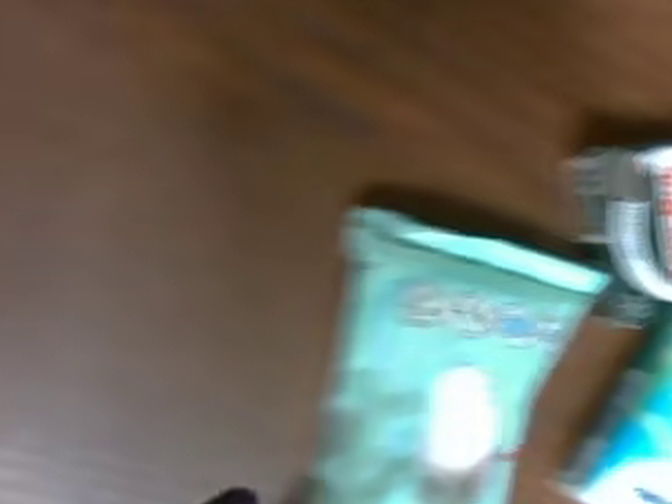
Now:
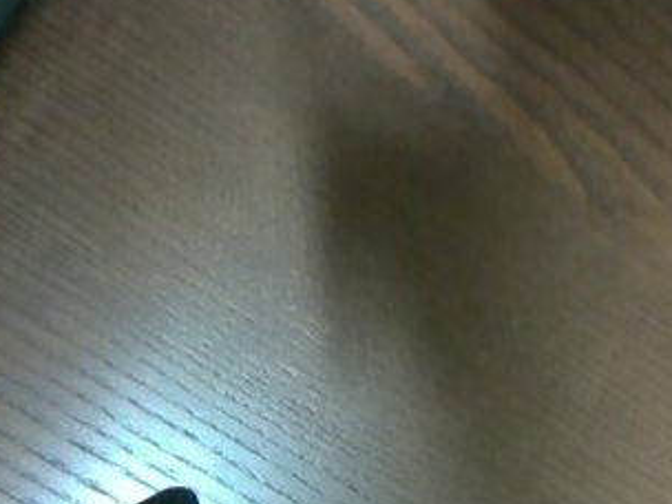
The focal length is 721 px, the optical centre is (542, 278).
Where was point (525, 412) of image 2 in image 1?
[6, 277]
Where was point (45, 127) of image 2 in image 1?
out of view
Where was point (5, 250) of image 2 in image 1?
out of view
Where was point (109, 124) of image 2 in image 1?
out of view
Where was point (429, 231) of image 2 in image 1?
out of view
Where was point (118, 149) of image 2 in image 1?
out of view
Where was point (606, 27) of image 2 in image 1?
out of view
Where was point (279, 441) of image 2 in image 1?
out of view
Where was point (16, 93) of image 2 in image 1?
out of view
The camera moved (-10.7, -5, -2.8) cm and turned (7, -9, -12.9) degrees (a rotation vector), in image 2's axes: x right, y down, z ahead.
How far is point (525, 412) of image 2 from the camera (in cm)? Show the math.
Same point in image 1: (6, 277)
Lens distortion: too large to triangulate
Depth ≈ 24.1 cm
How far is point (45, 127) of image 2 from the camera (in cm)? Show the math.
Same point in image 1: out of view, so can't triangulate
Depth ≈ 20.2 cm
